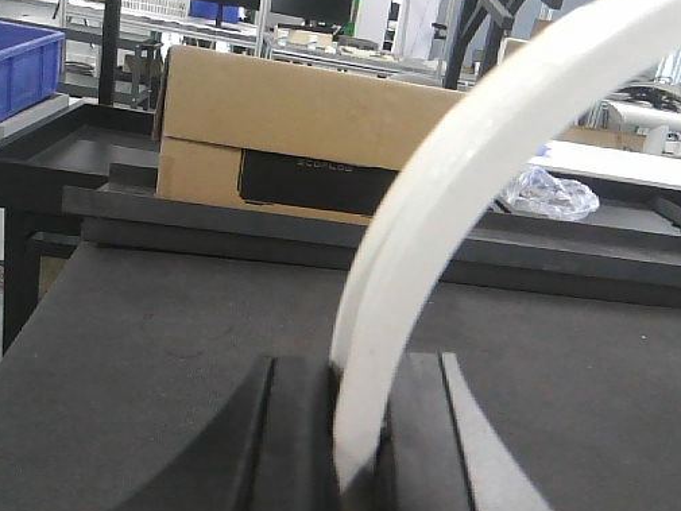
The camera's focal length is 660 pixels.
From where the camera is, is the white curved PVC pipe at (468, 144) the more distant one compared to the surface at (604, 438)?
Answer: nope
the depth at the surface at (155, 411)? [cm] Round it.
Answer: 63 cm
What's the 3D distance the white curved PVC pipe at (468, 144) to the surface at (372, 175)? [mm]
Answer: 885 mm
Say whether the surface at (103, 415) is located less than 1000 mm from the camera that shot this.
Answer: yep
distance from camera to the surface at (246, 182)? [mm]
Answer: 937 mm
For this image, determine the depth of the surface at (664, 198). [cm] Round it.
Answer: 209 cm
